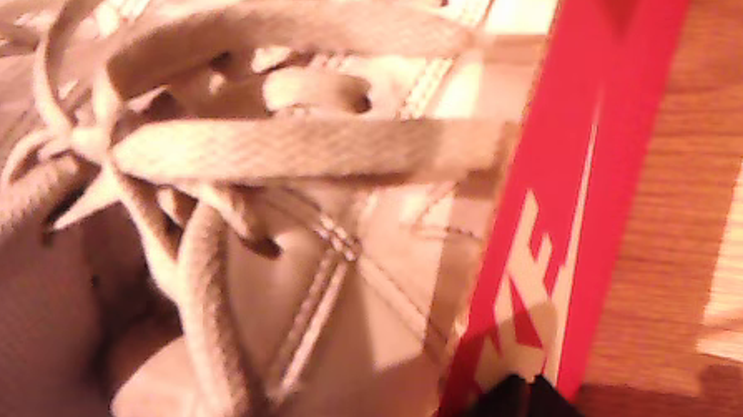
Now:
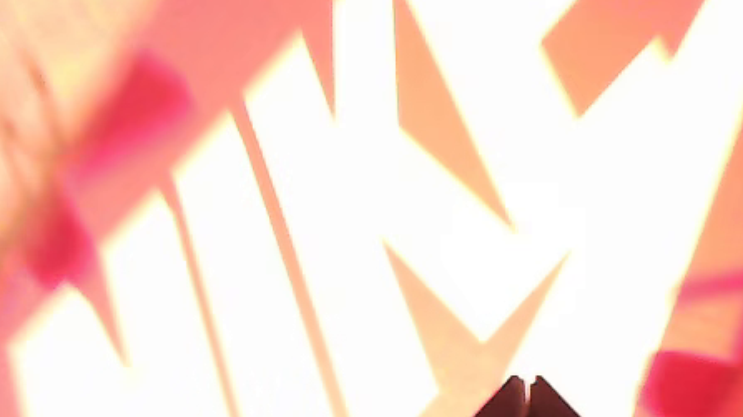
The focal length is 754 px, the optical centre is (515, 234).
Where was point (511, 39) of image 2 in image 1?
out of view
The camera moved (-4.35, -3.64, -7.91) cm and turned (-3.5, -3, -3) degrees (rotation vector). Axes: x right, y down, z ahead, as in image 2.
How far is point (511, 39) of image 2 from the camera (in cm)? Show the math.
In image 1: out of view, so can't triangulate
Estimated depth ≈ 19.9 cm
